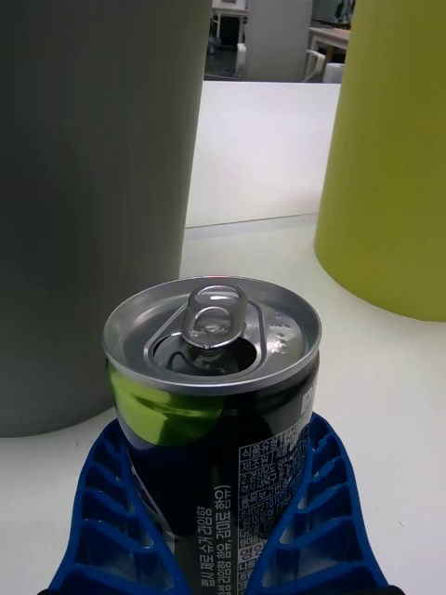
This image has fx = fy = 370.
Operator: What depth does the camera see point (76, 78) at, in inches? Answer in JSON.
Robot: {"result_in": 3.5}
Operator: What depth does the camera see point (413, 482) at, in inches? Answer in JSON.
Robot: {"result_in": 6.9}
Operator: What depth does the camera see point (191, 155) at, in inches? Answer in JSON.
Robot: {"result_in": 6.1}
Operator: What depth does the camera see point (61, 59) at, in inches? Answer in JSON.
Robot: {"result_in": 3.3}
Operator: What depth does the camera see point (240, 171) at, in inches? Answer in JSON.
Robot: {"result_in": 17.7}
Operator: What depth does the camera see point (257, 113) at, in inches? Answer in JSON.
Robot: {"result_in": 25.7}
Operator: What depth does the camera see point (222, 221) at, in inches? Answer in JSON.
Robot: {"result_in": 13.9}
